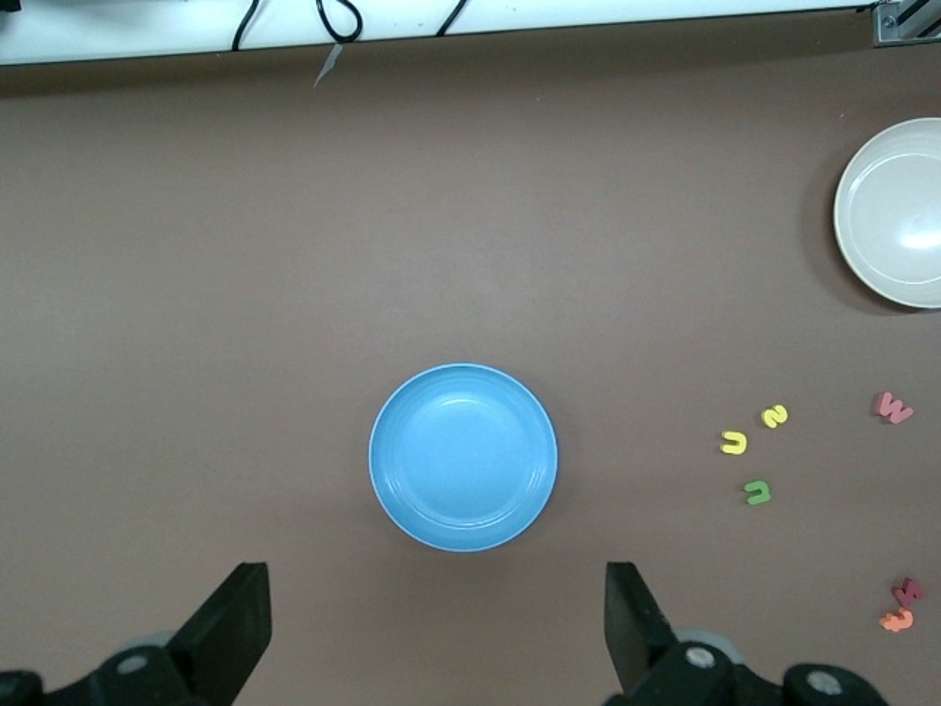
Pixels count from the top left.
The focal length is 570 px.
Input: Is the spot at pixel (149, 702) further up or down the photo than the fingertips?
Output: down
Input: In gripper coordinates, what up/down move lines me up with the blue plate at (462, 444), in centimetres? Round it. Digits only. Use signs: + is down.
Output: 7
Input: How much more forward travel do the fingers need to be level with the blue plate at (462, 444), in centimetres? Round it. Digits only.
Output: 44
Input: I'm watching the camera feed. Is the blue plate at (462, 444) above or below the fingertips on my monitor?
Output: above
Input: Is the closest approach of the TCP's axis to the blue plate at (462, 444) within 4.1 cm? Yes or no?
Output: no
